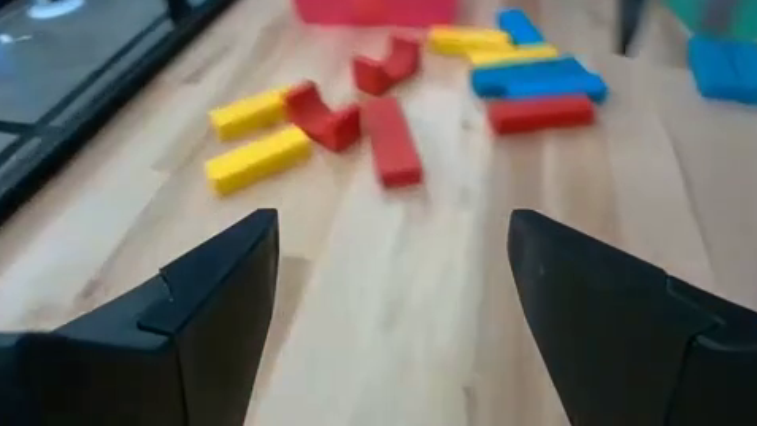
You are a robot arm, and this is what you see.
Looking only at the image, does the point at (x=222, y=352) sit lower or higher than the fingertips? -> lower
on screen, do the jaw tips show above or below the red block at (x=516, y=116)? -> below
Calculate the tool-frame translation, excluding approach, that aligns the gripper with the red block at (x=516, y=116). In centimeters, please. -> 11.2 right, then 5.6 down
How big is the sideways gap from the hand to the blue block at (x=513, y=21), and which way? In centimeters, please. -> 14.7 right
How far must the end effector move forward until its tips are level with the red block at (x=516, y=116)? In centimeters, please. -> 27.0
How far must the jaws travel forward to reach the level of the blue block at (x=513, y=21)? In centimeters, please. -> 41.8
